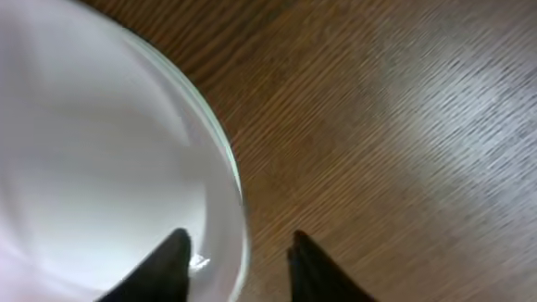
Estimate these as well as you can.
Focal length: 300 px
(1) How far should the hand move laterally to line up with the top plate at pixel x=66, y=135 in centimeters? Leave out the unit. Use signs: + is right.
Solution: -9.3
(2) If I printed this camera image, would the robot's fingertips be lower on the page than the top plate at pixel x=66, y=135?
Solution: Yes.
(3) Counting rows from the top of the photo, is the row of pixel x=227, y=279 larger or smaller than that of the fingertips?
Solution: Larger.
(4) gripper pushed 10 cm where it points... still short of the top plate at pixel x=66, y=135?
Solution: No.
